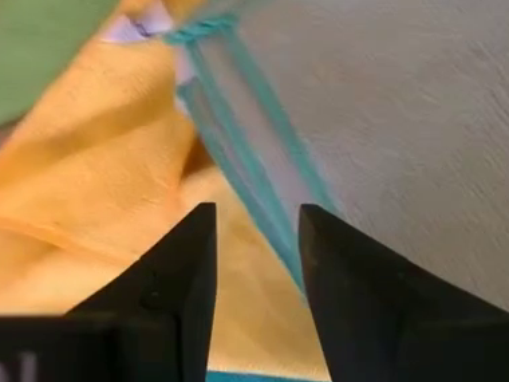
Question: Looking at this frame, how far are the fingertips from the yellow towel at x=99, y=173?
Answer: I'd put it at 12.5 cm.

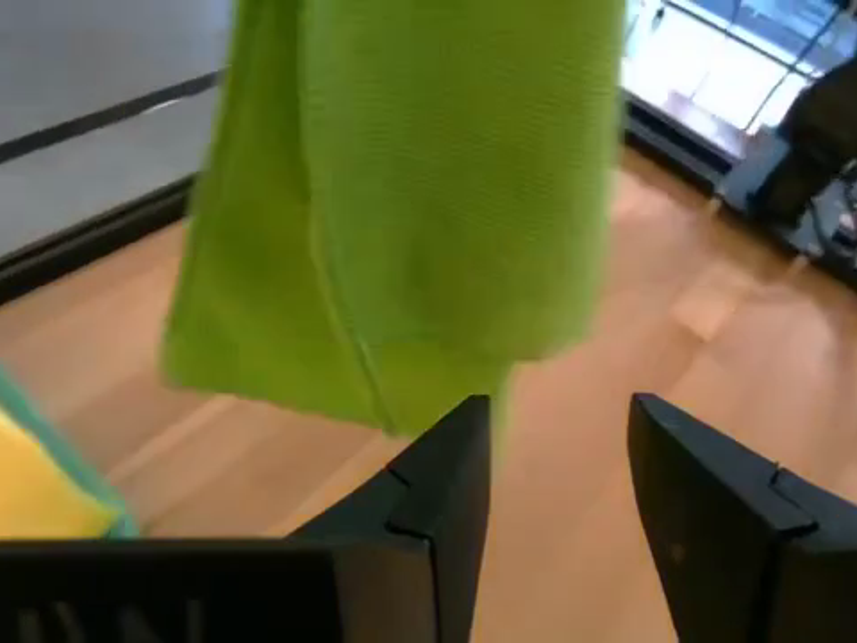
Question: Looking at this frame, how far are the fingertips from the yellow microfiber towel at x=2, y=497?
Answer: I'd put it at 28.8 cm.

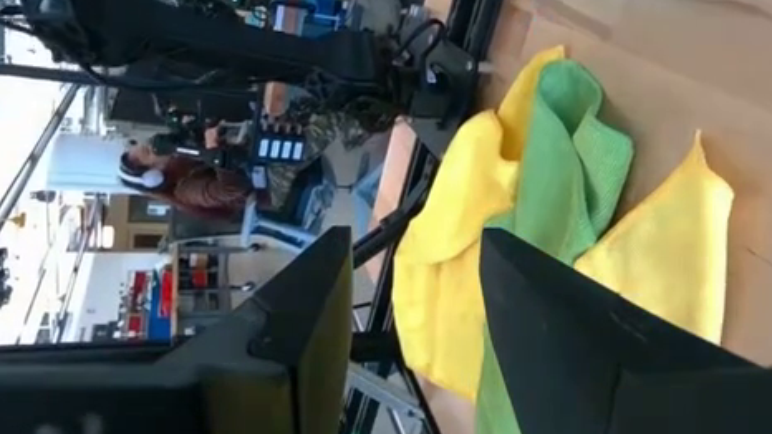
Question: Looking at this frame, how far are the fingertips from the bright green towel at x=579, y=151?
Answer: I'd put it at 33.6 cm.

